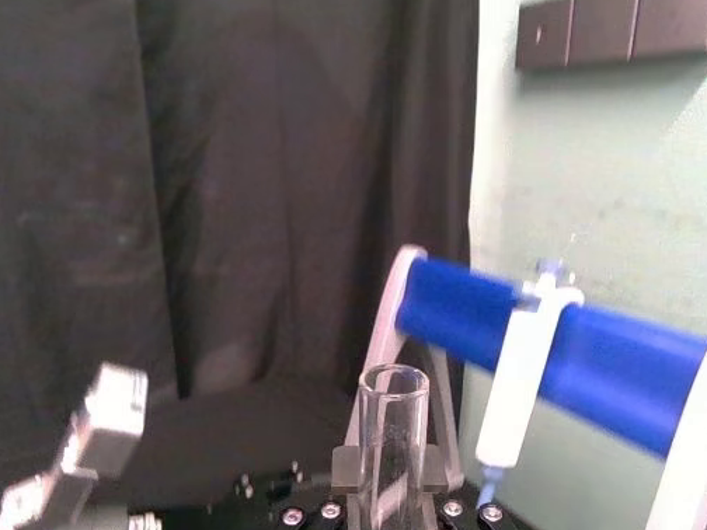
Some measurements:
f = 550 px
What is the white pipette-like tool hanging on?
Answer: A blue bar
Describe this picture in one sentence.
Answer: A clear glass tube stands upright at the bottom of the view, with a white pipette hanging on a blue bar to the right and a dark curtain and pale wall behind.
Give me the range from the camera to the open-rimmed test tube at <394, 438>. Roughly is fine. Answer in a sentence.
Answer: From where the picture was taken, the open-rimmed test tube at <394, 438> is about 14 cm away.
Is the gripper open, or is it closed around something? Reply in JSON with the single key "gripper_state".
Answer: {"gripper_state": "closed around something"}
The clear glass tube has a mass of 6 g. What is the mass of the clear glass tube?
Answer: 6 g
